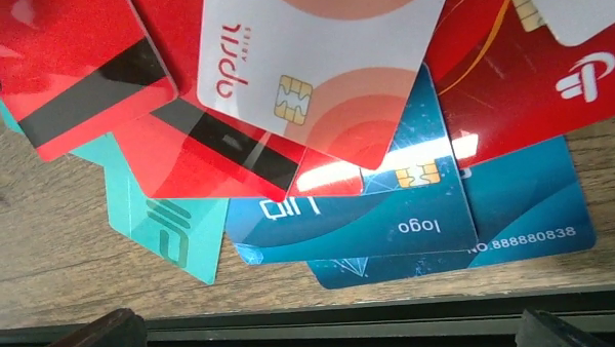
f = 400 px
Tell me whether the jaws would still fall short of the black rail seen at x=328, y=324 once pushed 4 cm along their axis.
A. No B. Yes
B

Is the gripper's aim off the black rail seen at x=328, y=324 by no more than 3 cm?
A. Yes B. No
B

